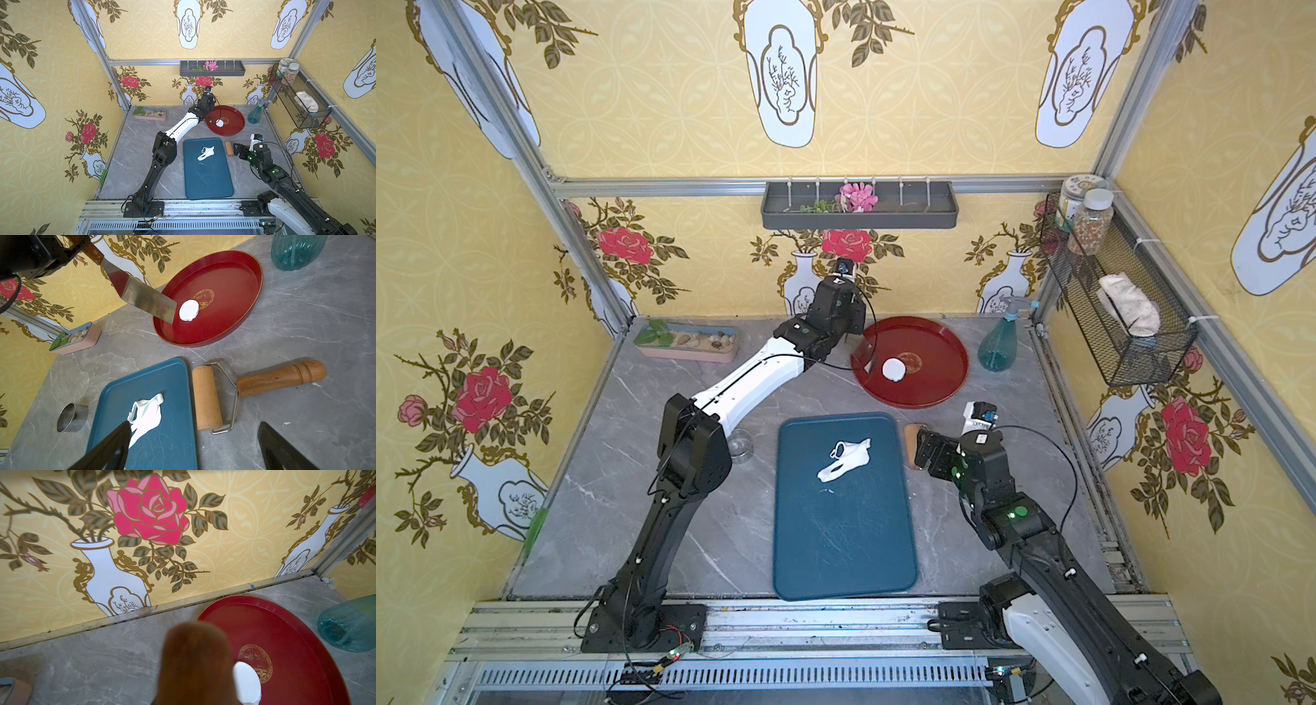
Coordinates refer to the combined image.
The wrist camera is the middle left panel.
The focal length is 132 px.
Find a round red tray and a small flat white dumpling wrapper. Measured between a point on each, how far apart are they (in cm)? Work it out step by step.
Round red tray: pixel (233, 271), depth ≈ 36.4 cm
Small flat white dumpling wrapper: pixel (189, 310), depth ≈ 36.4 cm
Offset across the image ≈ 15.8 cm
Depth offset = 36.4 - 36.4 = 0.0 cm
Distance = √(offset across the image² + depth offset²) = √(15.8² + 0.0²) = 15.8 cm
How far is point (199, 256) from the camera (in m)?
0.47
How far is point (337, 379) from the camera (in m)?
0.18
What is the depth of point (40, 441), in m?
0.41
